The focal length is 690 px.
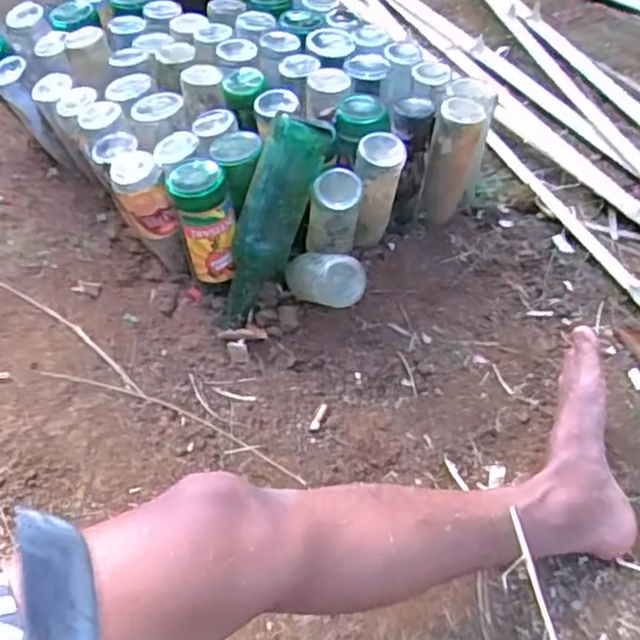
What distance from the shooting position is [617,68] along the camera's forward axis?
134.8 cm

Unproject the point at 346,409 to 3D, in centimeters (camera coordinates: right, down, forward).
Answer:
(3.2, 10.8, 82.7)

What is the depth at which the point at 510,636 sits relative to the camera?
697 millimetres

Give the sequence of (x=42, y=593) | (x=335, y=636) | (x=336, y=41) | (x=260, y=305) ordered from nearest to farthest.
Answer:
(x=42, y=593), (x=335, y=636), (x=260, y=305), (x=336, y=41)

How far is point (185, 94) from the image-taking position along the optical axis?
0.947 meters

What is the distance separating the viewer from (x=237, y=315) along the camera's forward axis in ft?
2.857

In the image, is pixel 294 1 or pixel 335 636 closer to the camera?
pixel 335 636

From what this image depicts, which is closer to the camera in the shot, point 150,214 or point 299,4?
point 150,214

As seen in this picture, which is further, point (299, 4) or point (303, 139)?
point (299, 4)

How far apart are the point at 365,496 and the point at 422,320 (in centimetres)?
35.1

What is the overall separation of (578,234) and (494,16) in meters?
0.586

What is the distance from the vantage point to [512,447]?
815 millimetres

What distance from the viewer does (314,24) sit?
1014 mm

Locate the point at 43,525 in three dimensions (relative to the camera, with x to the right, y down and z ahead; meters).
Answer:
(-0.147, 0.109, 0.365)

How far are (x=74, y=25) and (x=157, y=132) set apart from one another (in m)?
0.263

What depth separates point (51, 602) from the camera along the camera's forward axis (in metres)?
0.346

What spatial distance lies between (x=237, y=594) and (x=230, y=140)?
0.560 meters

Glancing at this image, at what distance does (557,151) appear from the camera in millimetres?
1142

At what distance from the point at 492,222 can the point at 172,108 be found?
49.5 centimetres

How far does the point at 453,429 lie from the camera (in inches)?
32.47

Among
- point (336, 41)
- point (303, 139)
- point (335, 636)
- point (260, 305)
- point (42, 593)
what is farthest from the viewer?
point (336, 41)

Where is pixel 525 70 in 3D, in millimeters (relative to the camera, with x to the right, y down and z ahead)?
(392, -475, 1307)

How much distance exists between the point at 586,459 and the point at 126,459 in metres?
0.515
